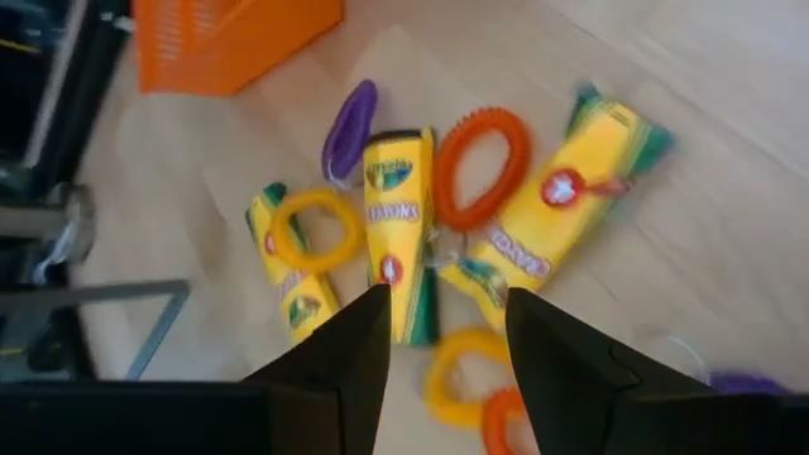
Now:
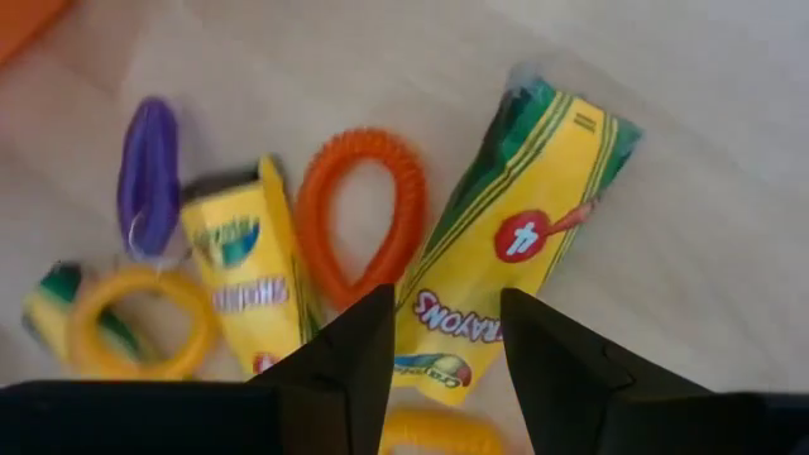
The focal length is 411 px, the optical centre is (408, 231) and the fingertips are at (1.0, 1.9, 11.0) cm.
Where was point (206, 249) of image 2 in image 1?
[373, 176]
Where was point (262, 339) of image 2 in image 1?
[391, 244]
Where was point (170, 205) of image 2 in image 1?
[358, 148]
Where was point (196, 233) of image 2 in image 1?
[370, 163]
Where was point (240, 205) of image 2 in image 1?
[404, 151]
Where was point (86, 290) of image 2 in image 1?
[287, 200]
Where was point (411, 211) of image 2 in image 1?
[513, 170]
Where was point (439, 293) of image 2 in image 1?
[503, 221]
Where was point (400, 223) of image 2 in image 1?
[504, 178]
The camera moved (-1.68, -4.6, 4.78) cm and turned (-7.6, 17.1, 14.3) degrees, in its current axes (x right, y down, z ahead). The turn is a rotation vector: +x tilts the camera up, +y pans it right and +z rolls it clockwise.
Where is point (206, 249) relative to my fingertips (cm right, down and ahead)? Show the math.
In image 1: (373, 176)
Lens distortion: small
With the camera's turn undone = (373, 176) rotated by (7.6, -17.1, -14.3) degrees = (219, 141)
Parallax in y = 141 - 249 = -108 px
Pixels from centre = 141 - 231 = -90 px
Depth = (focal length · move down - pixels from centre · move ahead) / parallax = (411 · (-4.6) - (-90) · 4.78) / (-108) = (-1890.6 - (-430.2)) / (-108) = -1460.4 / (-108) = 13.5 cm
Right of the camera = (x - centre x) · depth / focal length = (206 - 408) · 13.5 / 411 = -6.6 cm
Down from the camera = (y - centre y) · depth / focal length = (249 - 231) · 13.5 / 411 = 0.6 cm
From the fingertips = (right, down, depth) - fingertips = (-6.6, 0.6, 13.5) - (1.0, 1.9, 11.0) = (-7.6, -1.3, 2.5) cm
Would the fingertips close on that exact spot? no
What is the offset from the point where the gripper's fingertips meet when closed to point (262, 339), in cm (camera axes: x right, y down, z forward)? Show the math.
In image 1: (391, 244)
Lens distortion: small
With the camera's turn undone = (391, 244) rotated by (7.6, -17.1, -14.3) degrees = (261, 209)
Parallax in y = 209 - 339 = -130 px
Pixels from centre = 209 - 231 = -22 px
Depth = (focal length · move down - pixels from centre · move ahead) / parallax = (411 · (-4.6) - (-22) · 4.78) / (-130) = (-1890.6 - (-105.16)) / (-130) = -1785.44 / (-130) = 13.7 cm
Right of the camera = (x - centre x) · depth / focal length = (262 - 408) · 13.7 / 411 = -4.9 cm
Down from the camera = (y - centre y) · depth / focal length = (339 - 231) · 13.7 / 411 = 3.6 cm
From the fingertips = (right, down, depth) - fingertips = (-4.9, 3.6, 13.7) - (1.0, 1.9, 11.0) = (-5.9, 1.7, 2.7) cm
Would the fingertips close on that exact spot? no
